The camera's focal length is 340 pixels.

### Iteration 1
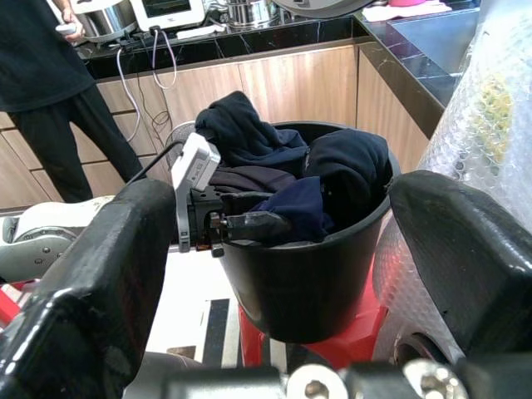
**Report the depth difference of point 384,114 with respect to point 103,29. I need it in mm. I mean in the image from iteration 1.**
-191 millimeters.

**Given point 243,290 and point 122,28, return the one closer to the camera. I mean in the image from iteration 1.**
Point 243,290.


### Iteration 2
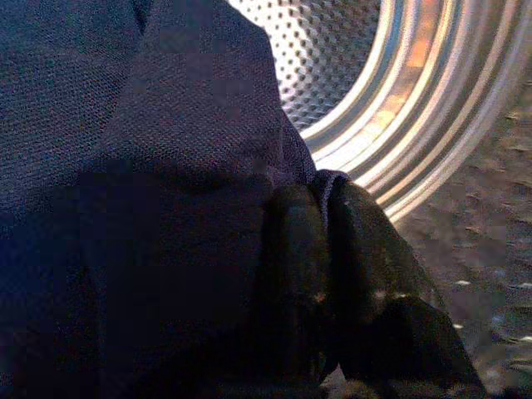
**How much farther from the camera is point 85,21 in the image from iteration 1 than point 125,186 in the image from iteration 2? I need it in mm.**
1120 millimeters.

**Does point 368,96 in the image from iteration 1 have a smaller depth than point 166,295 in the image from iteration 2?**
No.


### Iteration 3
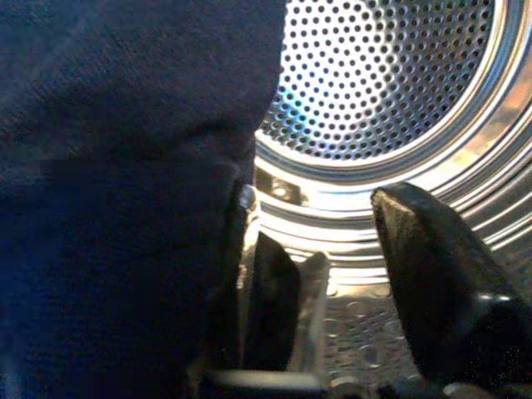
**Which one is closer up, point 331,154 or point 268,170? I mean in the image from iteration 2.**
Point 268,170.

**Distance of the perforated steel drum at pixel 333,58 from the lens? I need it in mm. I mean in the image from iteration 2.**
428 millimeters.

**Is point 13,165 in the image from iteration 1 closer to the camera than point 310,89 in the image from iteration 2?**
No.

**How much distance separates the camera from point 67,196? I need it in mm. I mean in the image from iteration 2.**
74 millimeters.

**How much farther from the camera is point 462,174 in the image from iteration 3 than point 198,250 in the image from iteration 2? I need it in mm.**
361 millimeters.

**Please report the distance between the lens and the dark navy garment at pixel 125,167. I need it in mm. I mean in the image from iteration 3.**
68 millimeters.

